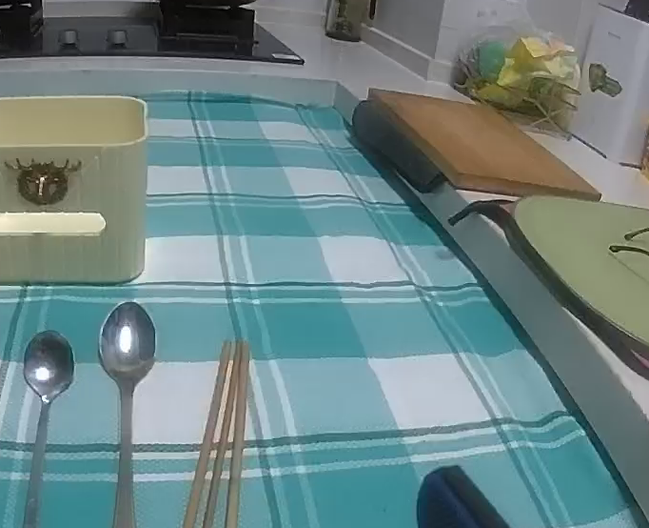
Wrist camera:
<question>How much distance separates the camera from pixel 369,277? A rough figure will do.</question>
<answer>55cm</answer>
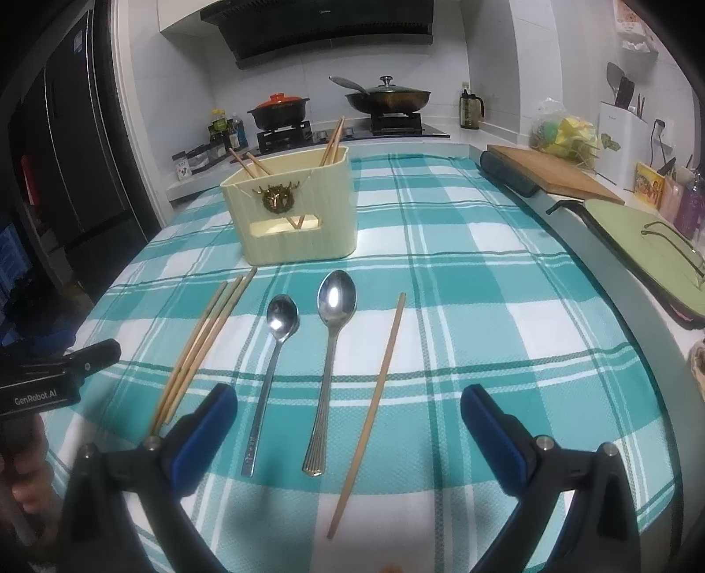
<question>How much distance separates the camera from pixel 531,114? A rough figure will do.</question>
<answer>57cm</answer>
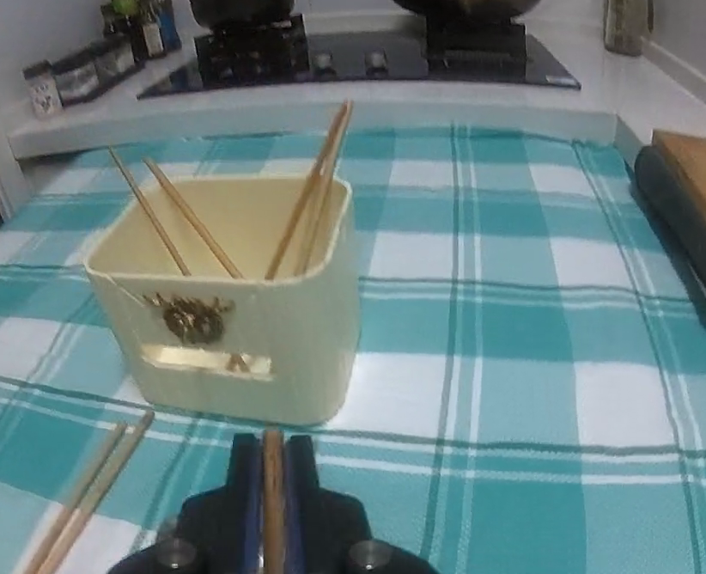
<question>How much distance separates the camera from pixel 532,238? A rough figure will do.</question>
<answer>51cm</answer>
